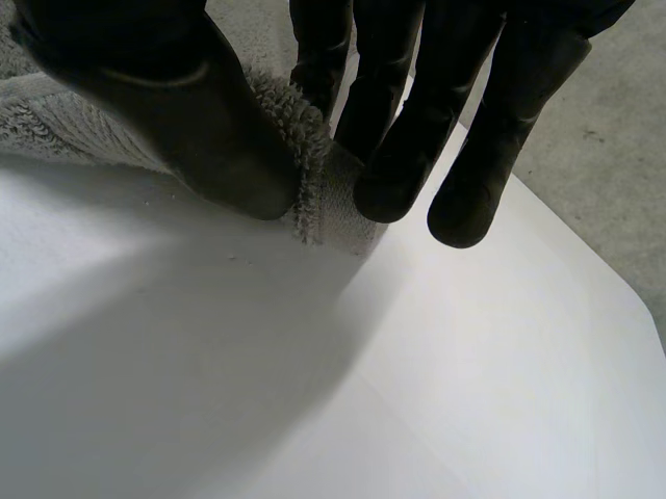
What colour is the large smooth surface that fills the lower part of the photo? White
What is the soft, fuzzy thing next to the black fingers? A towel or cloth
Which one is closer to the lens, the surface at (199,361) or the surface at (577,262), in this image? the surface at (199,361)
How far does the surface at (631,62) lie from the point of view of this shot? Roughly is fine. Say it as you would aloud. fifty-two centimetres
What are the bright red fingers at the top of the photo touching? The fingers are black, not red; they are at a grey cloth.
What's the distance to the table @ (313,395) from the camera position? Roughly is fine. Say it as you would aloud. sixteen centimetres
